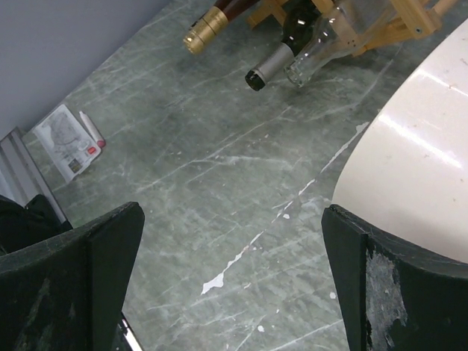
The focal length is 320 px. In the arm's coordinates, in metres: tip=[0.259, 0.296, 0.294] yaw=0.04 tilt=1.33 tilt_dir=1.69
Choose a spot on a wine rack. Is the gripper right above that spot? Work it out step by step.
Wine rack: pixel (416, 22)
Going straight down, the gripper lands at: (303, 282)
Gap right in the image ≈ 0.141 m
Gap up in the image ≈ 0.212 m
Image right, in the arm's axes = (cos(yaw), sin(yaw)) = (cos(0.04), sin(0.04)) = (0.999, 0.040)
Image up, in the arm's axes = (-sin(yaw), cos(yaw)) = (-0.040, 0.999)
Move = gap right × image right + gap up × image up = 0.141 × (0.999, 0.040) + 0.212 × (-0.040, 0.999) = (0.132, 0.217) m
Target = tip + move = (0.259, 0.296) + (0.132, 0.217) = (0.391, 0.513) m
Length of the move = √(0.132² + 0.217²) = 0.254 m
Lined up (within 0.02 m)? 0.254 ≥ 0.02, so no
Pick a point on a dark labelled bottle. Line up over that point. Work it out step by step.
Dark labelled bottle: pixel (303, 14)
Going straight down, the gripper lands at: (303, 282)
Gap right in the image ≈ 0.036 m
Gap up in the image ≈ 0.326 m
Image right, in the arm's axes = (cos(yaw), sin(yaw)) = (cos(0.04), sin(0.04)) = (0.999, 0.040)
Image up, in the arm's axes = (-sin(yaw), cos(yaw)) = (-0.040, 0.999)
Move = gap right × image right + gap up × image up = 0.036 × (0.999, 0.040) + 0.326 × (-0.040, 0.999) = (0.023, 0.327) m
Target = tip + move = (0.259, 0.296) + (0.023, 0.327) = (0.282, 0.623) m
Length of the move = √(0.023² + 0.327²) = 0.328 m
Lined up to begin with (within 0.02 m)? 0.328 ≥ 0.02, so no
